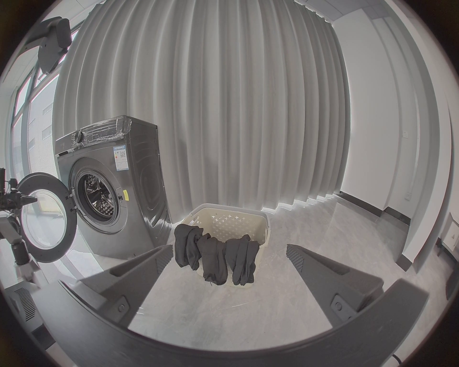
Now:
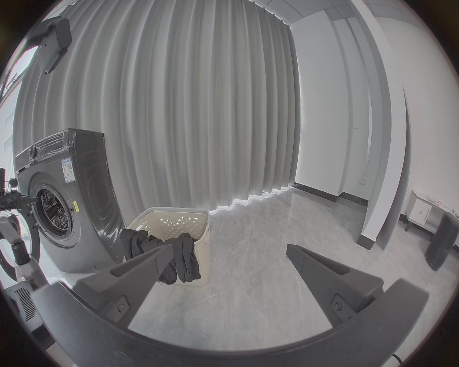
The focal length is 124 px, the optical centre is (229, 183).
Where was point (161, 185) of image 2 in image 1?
[211, 182]
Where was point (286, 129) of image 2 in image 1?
[337, 133]
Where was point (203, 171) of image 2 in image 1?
[253, 171]
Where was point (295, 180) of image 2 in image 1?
[341, 188]
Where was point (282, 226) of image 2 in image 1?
[328, 236]
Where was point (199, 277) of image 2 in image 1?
[252, 280]
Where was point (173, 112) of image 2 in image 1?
[228, 109]
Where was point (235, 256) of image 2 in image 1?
[281, 262]
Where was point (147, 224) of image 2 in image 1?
[198, 219]
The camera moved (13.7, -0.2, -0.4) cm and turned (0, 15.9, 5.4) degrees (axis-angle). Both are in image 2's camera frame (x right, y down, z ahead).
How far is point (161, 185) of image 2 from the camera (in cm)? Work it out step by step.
Match in image 1: (211, 182)
Lens distortion: too large to triangulate
Depth ~ 97.0 cm
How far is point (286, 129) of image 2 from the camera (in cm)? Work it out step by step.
Match in image 1: (337, 133)
Lens distortion: too large to triangulate
Depth ~ 148.9 cm
